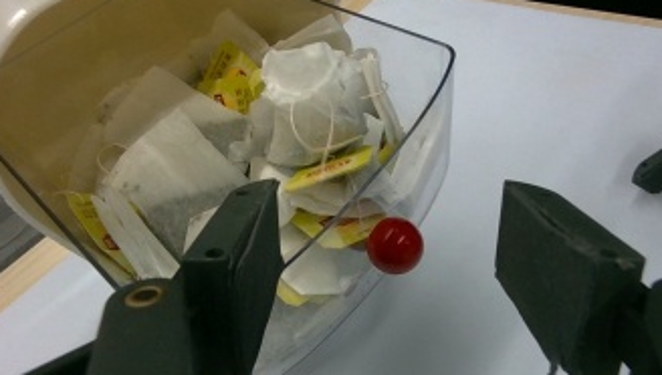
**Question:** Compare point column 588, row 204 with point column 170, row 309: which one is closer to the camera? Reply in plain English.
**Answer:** Measured from the camera, the closer of point column 588, row 204 and point column 170, row 309 is point column 170, row 309.

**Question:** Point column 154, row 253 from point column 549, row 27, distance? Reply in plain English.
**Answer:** The segment joining point column 154, row 253 and point column 549, row 27 has a length of 15 inches.

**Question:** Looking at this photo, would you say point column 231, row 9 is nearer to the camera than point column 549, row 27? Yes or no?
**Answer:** yes

